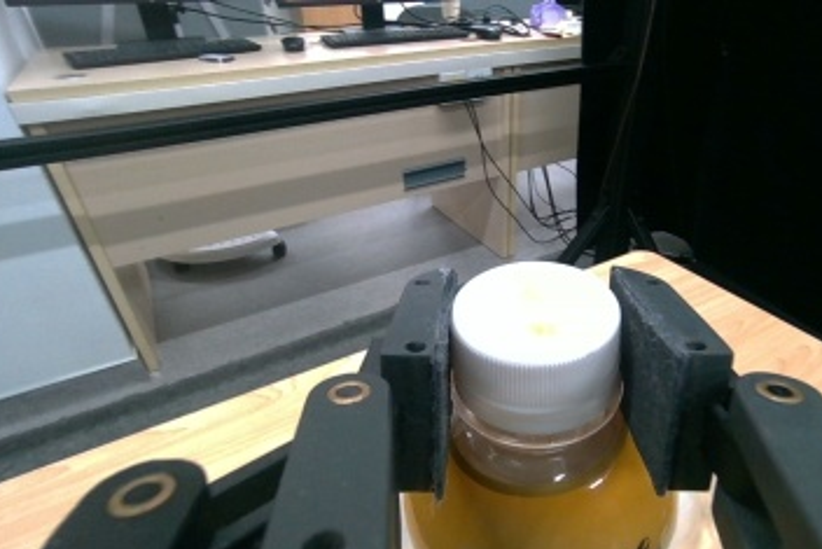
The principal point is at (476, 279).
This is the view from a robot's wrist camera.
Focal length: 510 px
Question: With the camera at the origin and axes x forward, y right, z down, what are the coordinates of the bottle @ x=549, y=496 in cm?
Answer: (8.4, 1.2, 3.6)

